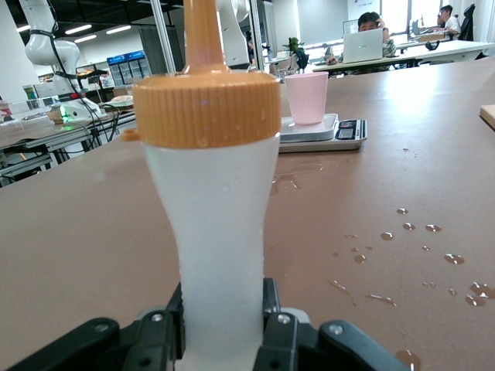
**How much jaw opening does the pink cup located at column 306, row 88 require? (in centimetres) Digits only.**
6

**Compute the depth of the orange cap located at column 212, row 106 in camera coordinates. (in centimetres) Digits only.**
9

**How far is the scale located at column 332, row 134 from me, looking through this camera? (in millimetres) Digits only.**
500

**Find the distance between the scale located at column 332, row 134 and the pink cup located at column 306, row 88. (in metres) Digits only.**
0.09

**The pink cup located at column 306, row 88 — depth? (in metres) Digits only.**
0.51

